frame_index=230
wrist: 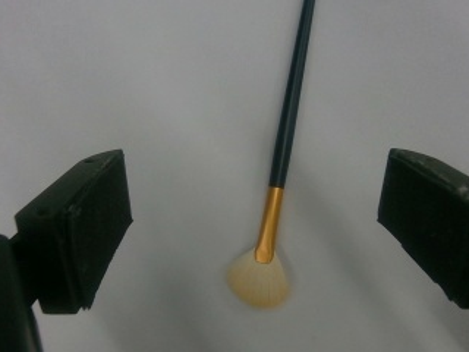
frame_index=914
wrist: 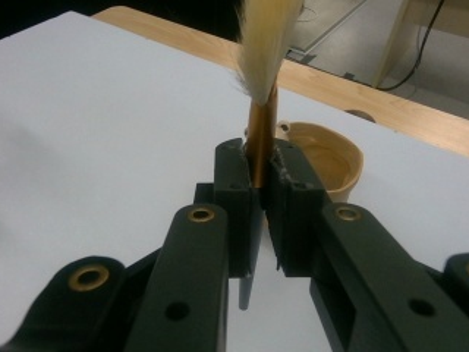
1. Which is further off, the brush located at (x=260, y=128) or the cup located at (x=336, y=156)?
cup
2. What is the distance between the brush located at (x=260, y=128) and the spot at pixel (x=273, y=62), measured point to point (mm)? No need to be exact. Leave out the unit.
20
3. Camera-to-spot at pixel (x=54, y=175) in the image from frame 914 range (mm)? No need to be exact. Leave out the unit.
332
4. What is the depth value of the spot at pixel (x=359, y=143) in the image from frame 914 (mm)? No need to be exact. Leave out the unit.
356
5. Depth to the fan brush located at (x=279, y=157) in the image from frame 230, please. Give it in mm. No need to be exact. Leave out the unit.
151
